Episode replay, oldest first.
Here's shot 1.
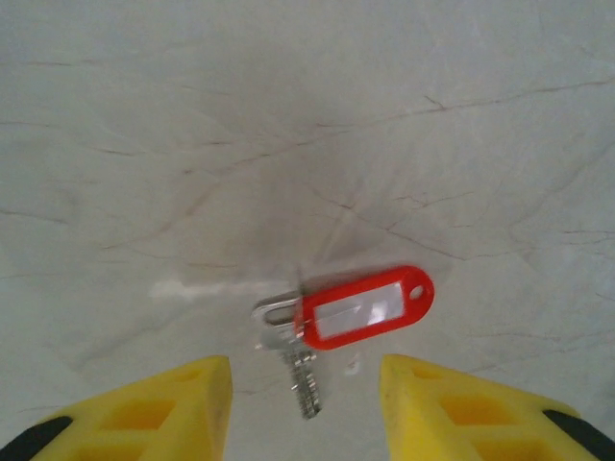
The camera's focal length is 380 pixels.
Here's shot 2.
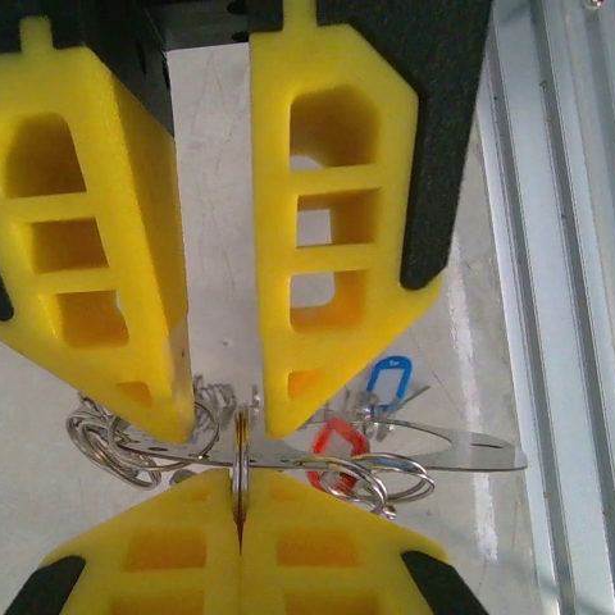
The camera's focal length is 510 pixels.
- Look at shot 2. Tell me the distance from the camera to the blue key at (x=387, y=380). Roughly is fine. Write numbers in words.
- twelve inches
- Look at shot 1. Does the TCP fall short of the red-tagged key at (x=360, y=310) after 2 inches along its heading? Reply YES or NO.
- NO
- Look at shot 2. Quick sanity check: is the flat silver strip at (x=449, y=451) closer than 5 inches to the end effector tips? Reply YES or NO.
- NO
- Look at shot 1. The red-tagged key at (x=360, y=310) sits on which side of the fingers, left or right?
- right
